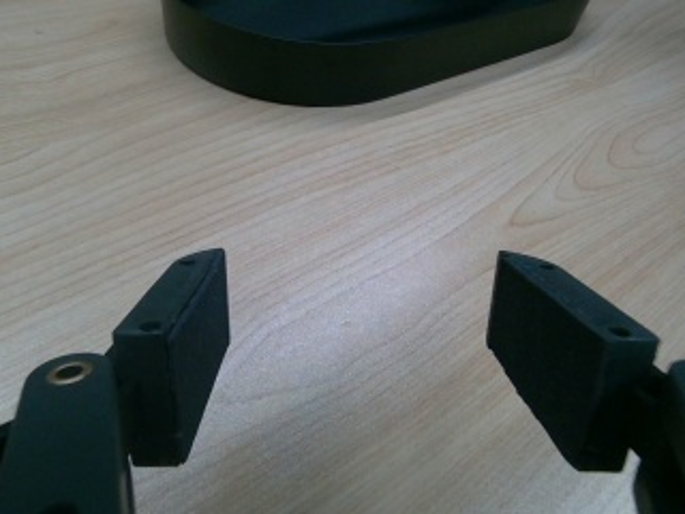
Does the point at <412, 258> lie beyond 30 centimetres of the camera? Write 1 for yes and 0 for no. 0
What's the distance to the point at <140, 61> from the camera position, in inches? 8.8 inches
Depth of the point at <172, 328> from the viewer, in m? 0.069 metres
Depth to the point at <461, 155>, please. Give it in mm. 211 millimetres
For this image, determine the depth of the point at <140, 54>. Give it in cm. 22.8 centimetres
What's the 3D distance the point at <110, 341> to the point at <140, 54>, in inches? 6.5 inches
